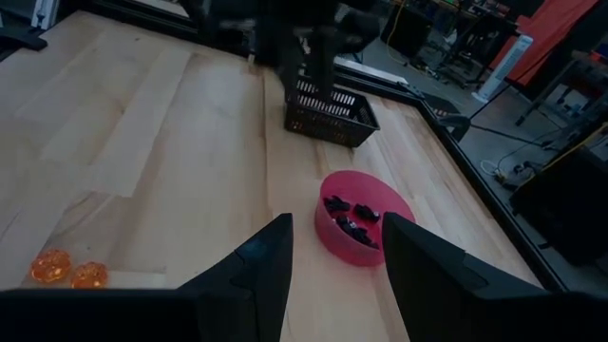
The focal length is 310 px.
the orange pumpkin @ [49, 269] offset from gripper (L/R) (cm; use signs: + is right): -20.5
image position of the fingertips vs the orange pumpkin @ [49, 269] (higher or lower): higher
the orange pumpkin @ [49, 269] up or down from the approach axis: down
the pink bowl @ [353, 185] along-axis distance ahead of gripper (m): 0.269
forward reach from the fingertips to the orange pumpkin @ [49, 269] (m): 0.094
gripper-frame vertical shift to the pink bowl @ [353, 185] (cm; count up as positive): -10.0
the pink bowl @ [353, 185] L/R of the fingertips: right
